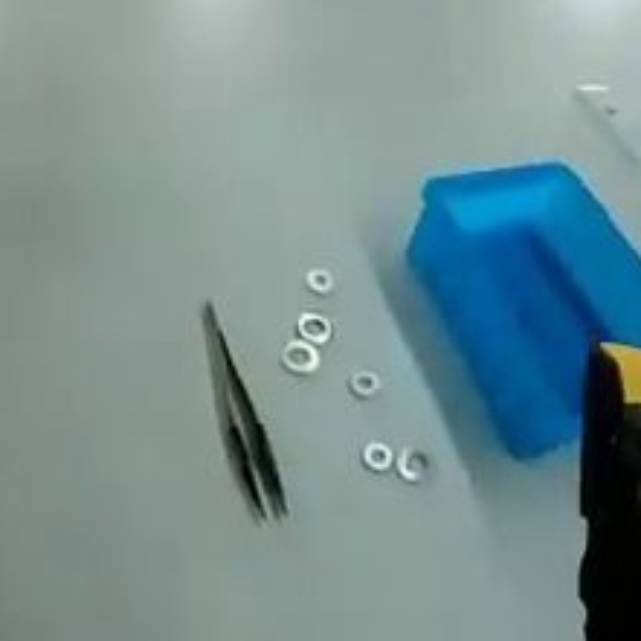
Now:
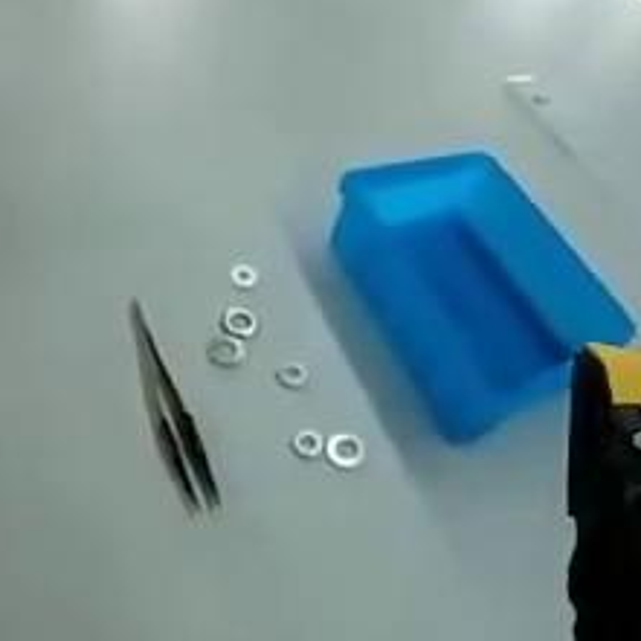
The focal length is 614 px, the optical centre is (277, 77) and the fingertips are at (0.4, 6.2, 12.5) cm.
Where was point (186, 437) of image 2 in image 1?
[256, 445]
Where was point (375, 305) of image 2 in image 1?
[449, 317]
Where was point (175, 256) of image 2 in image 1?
[247, 257]
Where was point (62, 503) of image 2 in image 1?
[124, 507]
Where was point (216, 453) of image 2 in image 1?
[285, 463]
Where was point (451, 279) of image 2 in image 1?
[524, 293]
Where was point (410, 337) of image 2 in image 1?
[482, 351]
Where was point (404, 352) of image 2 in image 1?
[476, 365]
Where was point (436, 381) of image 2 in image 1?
[505, 396]
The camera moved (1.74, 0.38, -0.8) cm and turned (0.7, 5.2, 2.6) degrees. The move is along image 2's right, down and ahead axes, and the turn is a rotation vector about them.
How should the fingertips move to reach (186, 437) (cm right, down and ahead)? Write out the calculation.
Same point in image 1: (256, 445)
Lens distortion: too large to triangulate
Depth ≈ 24.9 cm
Right of the camera ≈ -4.2 cm
Down from the camera ≈ 16.8 cm
Offset = (right, down, depth) - fingertips = (-4.2, 16.8, 24.9) - (0.4, 6.2, 12.5) = (-4.6, 10.6, 12.4) cm
If I closed now, would that point be between the fingertips? no
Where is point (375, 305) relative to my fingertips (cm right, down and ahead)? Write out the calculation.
Same point in image 1: (449, 317)
Lens distortion: too large to triangulate
Depth ≈ 33.0 cm
Right of the camera ≈ 5.6 cm
Down from the camera ≈ 13.0 cm
Offset = (right, down, depth) - fingertips = (5.6, 13.0, 33.0) - (0.4, 6.2, 12.5) = (5.2, 6.8, 20.5) cm
If I closed now, would that point be between the fingertips? no
